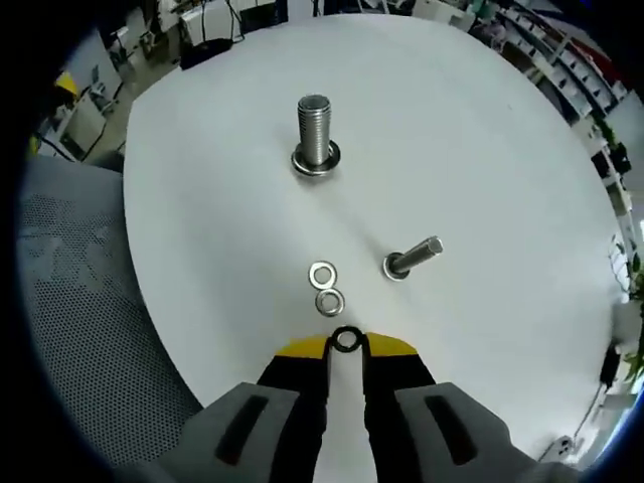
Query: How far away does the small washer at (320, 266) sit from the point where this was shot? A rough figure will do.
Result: about 6 inches
